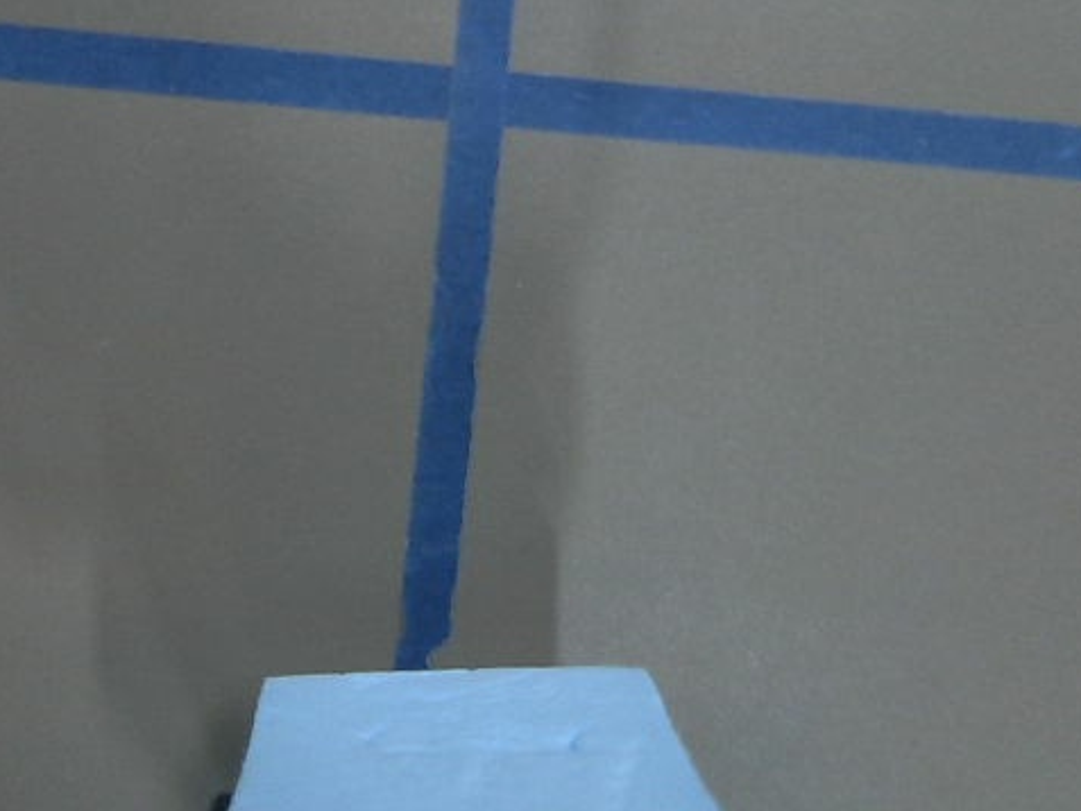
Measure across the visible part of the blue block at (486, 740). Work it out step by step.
Actual span ≈ 5.6 cm
Endpoints: (252, 740), (678, 740)
Apparent span = 678 − 252 = 426 px
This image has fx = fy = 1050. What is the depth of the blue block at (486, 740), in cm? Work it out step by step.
Depth = focal length × actual span / apparent span = 1050 × 5.6 / 426 = 13.8 cm
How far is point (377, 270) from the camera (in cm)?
19.0
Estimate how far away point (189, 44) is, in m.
0.19
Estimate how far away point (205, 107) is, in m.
0.19
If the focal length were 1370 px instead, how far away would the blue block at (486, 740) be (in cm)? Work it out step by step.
Depth = focal length × actual span / apparent span = 1370 × 5.6 / 426 = 18.0 cm
